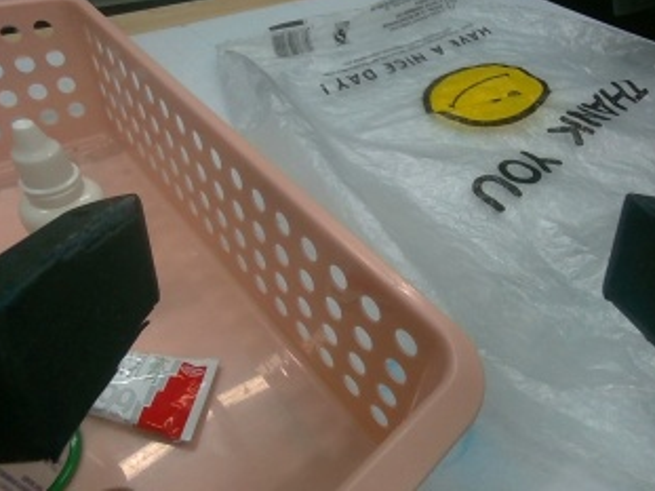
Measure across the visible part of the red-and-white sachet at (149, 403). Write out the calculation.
Real size ≈ 2.7 cm
Opposite edges: (141, 429), (165, 357)
Size in pixels = sqrt((165 - 141)^2 + (429 - 357)^2) = 76 px
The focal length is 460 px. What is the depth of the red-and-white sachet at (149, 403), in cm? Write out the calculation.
Distance = focal length * real size / size in pixels = 460 * 2.7 / 76 = 16.3 cm
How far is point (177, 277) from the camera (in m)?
0.220
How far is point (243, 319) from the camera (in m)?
0.207
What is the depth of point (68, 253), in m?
0.062
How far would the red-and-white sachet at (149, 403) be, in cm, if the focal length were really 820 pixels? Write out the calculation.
Distance = focal length * real size / size in pixels = 820 * 2.7 / 76 = 29.1 cm
